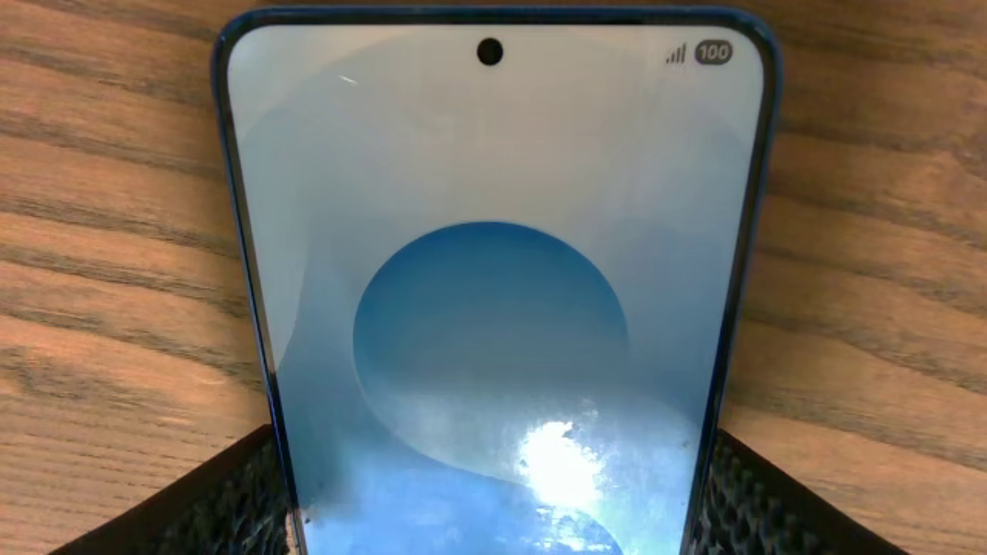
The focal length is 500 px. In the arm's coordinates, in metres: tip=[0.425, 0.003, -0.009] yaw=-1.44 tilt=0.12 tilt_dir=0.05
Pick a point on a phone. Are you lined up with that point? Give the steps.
Phone: at (495, 159)
Going straight down, the gripper lands at: (492, 455)
Error right in the image ≈ 0.000 m
Error up in the image ≈ 0.055 m
Image right, in the arm's axes = (cos(yaw), sin(yaw)) = (cos(-1.44), sin(-1.44)) = (0.130, -0.991)
Image up, in the arm's axes = (-sin(yaw), cos(yaw)) = (0.991, 0.130)
Move = error right × image right + error up × image up = 0.000 × (0.130, -0.991) + 0.055 × (0.991, 0.130) = (0.055, 0.007) m
New position = tip + move = (0.425, 0.003) + (0.055, 0.007) = (0.480, 0.010) m
Distance to move = √(0.055² + 0.007²) = 0.055 m
Lined up (within 0.02 m)? 0.055 ≥ 0.02, so no
